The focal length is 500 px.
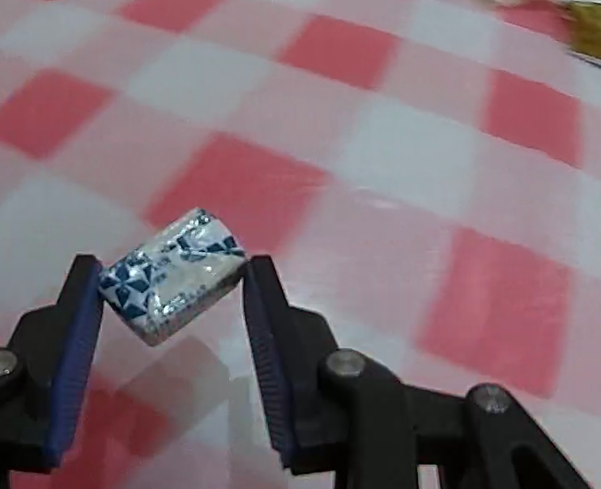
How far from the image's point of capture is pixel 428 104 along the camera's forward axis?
0.746 ft

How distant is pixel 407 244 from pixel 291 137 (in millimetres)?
68

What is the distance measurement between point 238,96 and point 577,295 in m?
0.173

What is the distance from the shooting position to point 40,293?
0.159 meters

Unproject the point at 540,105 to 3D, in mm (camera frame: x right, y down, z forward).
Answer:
(129, -63, 232)

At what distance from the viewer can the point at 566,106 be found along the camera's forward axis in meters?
0.234

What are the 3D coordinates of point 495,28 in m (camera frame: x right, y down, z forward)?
(0.126, -0.122, 0.270)

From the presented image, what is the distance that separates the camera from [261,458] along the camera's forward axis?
138 mm

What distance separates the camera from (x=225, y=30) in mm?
252

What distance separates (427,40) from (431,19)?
25 mm

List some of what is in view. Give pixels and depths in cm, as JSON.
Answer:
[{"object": "small blue-and-white snack packet", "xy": [173, 281], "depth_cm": 11.7}]

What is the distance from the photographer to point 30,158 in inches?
7.58

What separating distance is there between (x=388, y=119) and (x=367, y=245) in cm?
6.8

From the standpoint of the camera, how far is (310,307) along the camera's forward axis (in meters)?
0.167

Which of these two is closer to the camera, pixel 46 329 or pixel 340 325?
pixel 46 329

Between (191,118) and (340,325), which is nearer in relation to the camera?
(340,325)

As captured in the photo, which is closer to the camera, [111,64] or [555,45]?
[111,64]

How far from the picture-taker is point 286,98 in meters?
0.223
